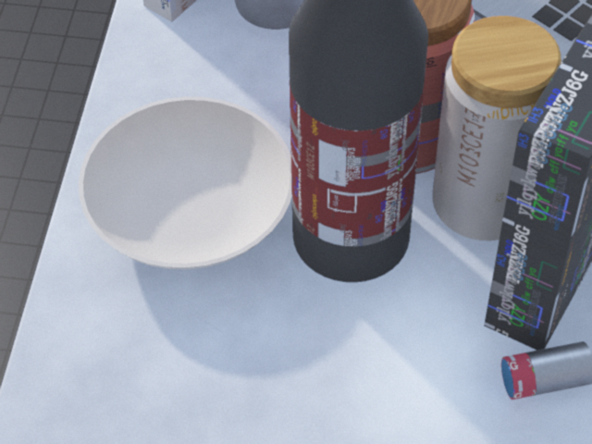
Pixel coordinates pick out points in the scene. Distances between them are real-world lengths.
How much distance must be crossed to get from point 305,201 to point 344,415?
0.130 meters

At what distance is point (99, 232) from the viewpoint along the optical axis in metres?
0.897

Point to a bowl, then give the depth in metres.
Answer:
(186,182), 0.958 metres

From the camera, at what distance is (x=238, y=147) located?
96.2 centimetres

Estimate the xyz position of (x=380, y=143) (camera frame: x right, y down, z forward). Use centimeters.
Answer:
(4.7, -4.4, 80.6)

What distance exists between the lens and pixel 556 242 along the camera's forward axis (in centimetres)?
79.4

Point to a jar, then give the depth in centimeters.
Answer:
[487,118], 83.1 centimeters

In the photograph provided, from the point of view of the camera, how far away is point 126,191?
95.0cm

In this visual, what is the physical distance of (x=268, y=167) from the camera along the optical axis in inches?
37.27

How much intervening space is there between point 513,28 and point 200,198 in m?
0.238

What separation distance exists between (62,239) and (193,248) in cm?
8.7

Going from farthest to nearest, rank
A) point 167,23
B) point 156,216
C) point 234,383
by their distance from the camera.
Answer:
point 167,23 → point 156,216 → point 234,383

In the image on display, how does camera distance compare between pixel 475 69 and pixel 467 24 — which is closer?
pixel 475 69

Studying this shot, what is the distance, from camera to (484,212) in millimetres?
901

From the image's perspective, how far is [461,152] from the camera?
34.12 inches

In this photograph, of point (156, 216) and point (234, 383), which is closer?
point (234, 383)

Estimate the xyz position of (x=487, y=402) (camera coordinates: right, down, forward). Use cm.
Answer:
(11.4, 10.8, 86.3)

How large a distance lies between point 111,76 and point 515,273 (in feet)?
1.124

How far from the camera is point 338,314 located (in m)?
0.901
